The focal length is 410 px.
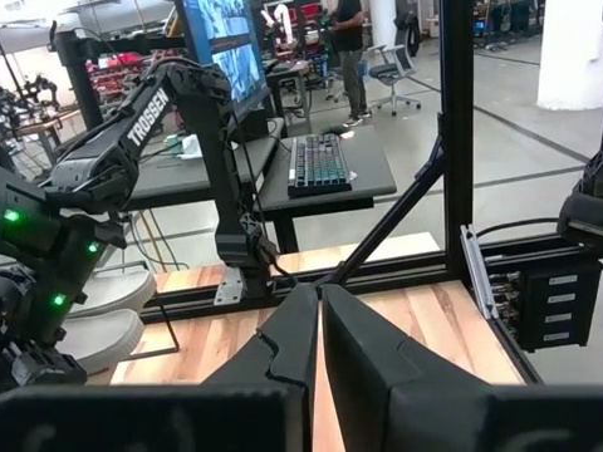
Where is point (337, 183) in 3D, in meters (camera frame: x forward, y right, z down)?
(1.005, 0.086, -0.103)

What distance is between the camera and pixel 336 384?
8.7 cm

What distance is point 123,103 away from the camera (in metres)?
0.466

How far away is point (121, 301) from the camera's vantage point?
52.9cm

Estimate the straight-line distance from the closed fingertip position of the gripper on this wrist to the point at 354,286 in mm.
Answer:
641

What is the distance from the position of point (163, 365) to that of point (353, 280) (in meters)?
0.360

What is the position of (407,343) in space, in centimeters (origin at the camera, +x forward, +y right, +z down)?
(7.2, 1.9, 2.1)

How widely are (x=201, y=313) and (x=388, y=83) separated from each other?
4.606 metres

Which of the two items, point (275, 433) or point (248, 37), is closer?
point (275, 433)

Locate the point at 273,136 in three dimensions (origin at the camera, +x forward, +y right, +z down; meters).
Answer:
(1.296, -0.092, -0.285)

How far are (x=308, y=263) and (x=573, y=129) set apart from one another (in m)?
3.514

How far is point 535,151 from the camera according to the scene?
3200mm

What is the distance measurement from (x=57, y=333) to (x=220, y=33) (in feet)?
2.894

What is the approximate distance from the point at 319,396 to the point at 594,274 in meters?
0.525

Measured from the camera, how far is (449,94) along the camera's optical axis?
593mm

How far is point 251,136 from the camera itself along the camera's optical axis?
1.259 m

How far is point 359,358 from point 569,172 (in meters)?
3.273

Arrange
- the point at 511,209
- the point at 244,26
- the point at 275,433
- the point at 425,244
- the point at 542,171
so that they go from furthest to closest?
the point at 542,171
the point at 511,209
the point at 244,26
the point at 425,244
the point at 275,433

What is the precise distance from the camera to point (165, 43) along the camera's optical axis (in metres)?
1.116

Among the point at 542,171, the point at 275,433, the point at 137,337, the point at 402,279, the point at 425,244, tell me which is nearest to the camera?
the point at 275,433

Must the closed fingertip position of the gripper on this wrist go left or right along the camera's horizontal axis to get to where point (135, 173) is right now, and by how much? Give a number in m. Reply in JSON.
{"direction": "left", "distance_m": 0.183}

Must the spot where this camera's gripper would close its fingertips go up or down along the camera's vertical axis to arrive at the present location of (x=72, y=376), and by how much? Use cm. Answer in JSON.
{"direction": "down", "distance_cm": 11.1}

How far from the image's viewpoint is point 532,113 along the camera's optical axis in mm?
3972

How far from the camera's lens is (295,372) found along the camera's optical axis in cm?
6.1

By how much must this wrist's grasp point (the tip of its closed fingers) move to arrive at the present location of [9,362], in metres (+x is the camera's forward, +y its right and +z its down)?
(0.240, -0.269, 0.103)

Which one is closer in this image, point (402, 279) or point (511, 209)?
point (402, 279)

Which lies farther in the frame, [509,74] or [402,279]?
[509,74]
